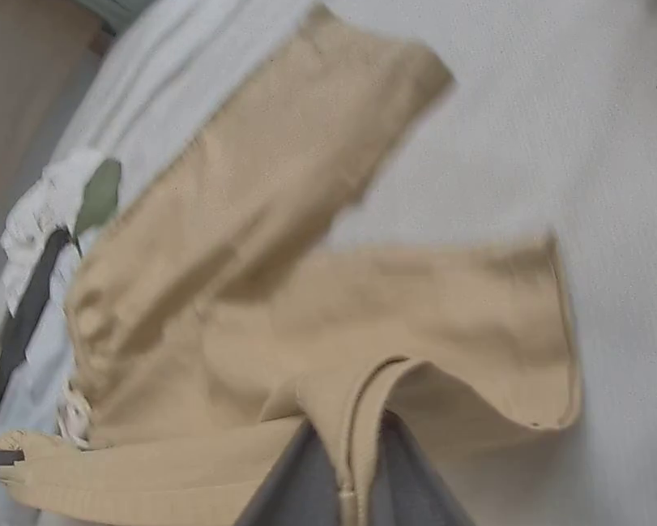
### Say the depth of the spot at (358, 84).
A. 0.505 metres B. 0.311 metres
B.

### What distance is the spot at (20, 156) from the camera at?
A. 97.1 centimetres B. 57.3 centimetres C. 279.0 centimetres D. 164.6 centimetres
A.

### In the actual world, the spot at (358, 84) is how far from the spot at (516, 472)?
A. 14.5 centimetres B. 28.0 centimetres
B.

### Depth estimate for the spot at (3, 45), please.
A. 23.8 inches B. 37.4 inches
B.

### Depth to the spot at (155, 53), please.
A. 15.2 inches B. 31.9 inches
B.

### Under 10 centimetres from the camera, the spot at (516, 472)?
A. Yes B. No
B.

